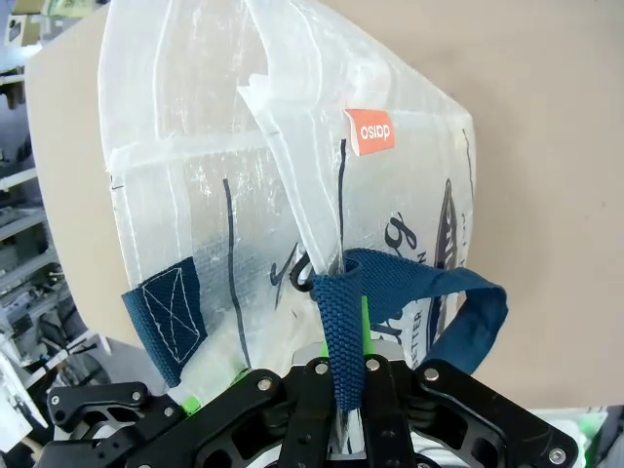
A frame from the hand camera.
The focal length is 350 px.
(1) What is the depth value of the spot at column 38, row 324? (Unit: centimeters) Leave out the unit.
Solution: 202
